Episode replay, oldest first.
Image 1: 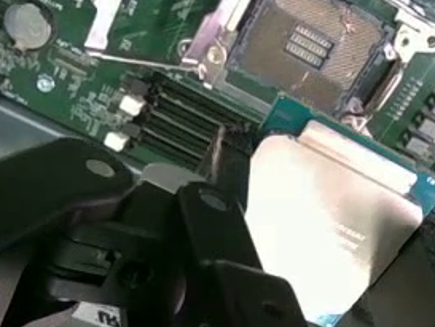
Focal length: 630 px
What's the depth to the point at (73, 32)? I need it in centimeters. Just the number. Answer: 29.8
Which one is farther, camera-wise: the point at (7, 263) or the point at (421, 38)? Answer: point at (421, 38)
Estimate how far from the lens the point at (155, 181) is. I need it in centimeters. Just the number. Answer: 12.4
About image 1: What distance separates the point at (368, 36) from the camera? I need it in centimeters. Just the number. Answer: 28.3
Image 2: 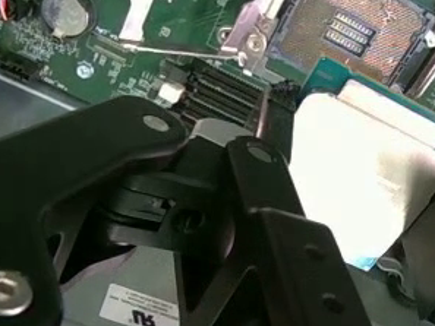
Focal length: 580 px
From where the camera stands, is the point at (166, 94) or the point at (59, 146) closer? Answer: point at (59, 146)
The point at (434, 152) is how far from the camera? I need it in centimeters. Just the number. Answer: 13.8
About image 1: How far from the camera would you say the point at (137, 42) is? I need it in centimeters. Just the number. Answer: 29.7
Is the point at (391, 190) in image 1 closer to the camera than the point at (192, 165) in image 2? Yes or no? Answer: no
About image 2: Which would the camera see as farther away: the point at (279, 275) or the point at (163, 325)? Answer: point at (163, 325)
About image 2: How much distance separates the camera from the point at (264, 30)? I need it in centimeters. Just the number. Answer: 25.7
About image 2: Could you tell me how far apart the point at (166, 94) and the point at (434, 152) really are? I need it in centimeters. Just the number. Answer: 15.1
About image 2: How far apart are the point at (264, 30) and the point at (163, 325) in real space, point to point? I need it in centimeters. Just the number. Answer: 13.2
